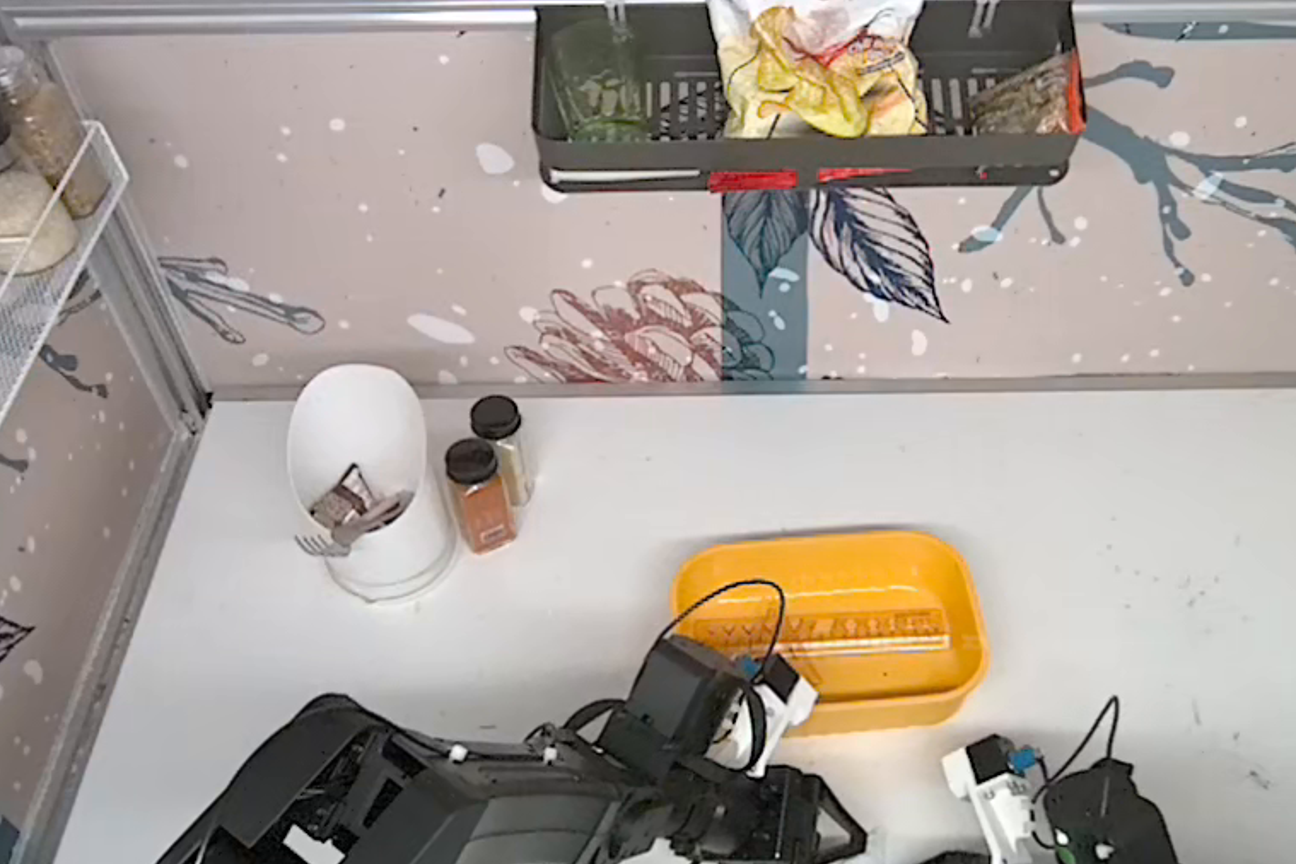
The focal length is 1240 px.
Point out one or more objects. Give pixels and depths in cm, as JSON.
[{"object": "white egg-shaped container", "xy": [359, 437], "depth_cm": 101.9}, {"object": "brown spice bottle", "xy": [487, 501], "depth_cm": 105.8}, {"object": "glass jar on shelf", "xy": [46, 125], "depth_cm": 86.3}]
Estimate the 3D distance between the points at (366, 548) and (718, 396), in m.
0.423
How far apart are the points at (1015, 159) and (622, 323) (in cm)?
44.8
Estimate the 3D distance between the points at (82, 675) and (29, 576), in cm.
11.8
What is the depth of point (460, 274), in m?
1.189
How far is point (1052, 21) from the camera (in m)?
0.939
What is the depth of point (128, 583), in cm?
115.5
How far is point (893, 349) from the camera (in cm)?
125.3
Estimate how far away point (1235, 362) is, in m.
1.255
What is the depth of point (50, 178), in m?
0.865
